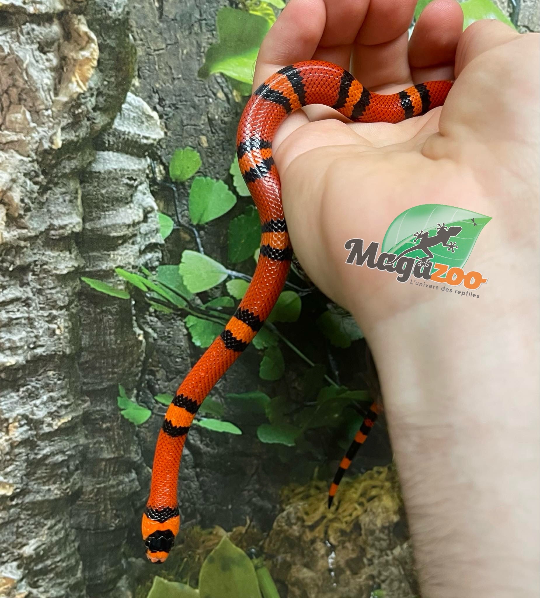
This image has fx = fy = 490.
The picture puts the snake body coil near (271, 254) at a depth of 6.1 inches.
